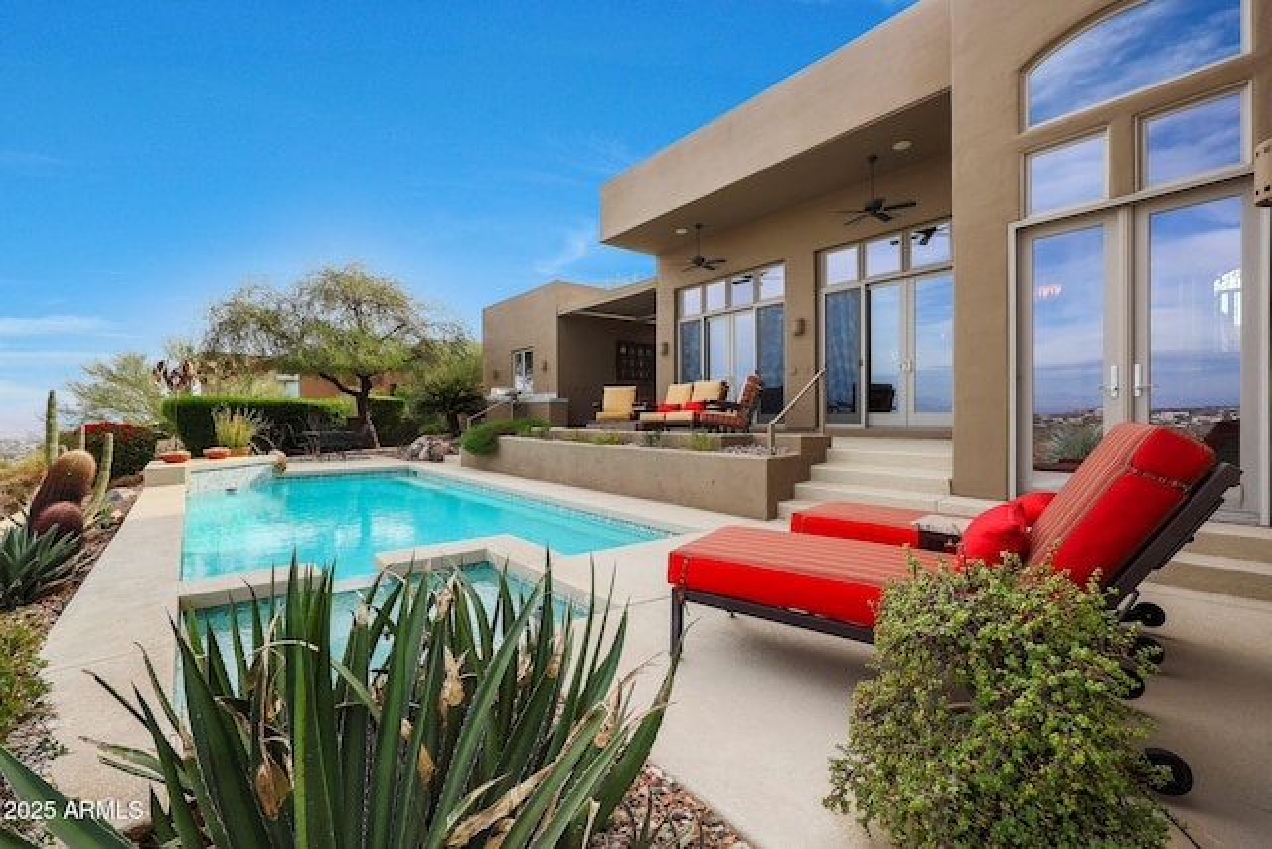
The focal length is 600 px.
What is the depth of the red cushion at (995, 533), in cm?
236.5
